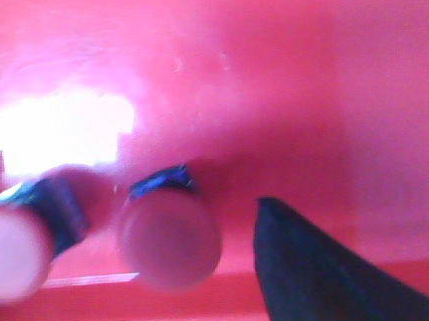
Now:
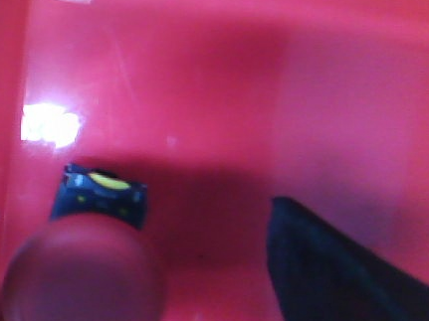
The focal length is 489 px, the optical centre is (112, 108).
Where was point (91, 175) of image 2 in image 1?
moved
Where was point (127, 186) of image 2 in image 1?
moved
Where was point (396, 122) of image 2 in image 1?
out of view
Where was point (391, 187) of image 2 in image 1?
[228, 10]
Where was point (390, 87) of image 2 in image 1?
out of view
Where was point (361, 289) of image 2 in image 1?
on the gripper
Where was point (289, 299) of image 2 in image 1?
on the gripper
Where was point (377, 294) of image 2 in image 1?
on the gripper
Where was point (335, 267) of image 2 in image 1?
on the gripper
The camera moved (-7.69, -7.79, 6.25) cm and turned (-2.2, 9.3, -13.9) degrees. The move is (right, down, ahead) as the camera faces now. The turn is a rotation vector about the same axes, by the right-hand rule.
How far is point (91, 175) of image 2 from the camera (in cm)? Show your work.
In image 1: it moved, so can't triangulate
Depth by eye ~ 14.9 cm
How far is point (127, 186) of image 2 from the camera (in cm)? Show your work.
In image 1: it moved, so can't triangulate
Depth by eye ~ 14.6 cm
